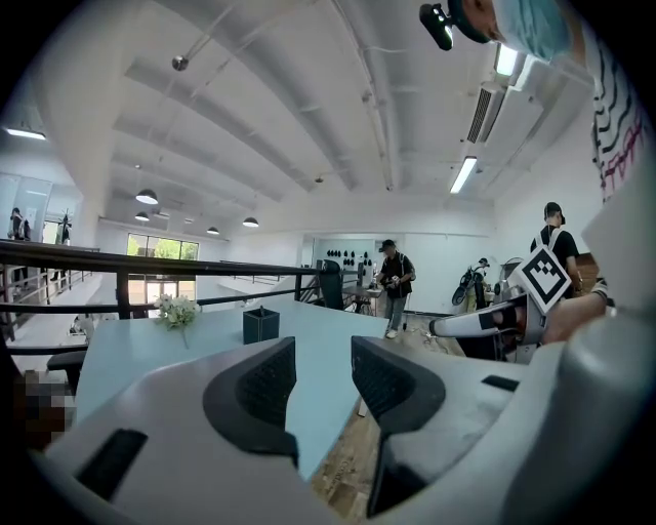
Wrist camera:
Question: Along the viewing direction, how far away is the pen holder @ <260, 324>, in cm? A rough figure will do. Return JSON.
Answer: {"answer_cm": 44}

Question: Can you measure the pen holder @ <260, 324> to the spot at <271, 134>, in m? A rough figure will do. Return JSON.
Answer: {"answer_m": 3.85}

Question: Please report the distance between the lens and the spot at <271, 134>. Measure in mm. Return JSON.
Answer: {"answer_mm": 2688}

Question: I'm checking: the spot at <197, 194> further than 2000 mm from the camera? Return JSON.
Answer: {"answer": true}

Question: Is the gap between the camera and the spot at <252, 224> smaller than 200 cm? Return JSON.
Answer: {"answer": false}

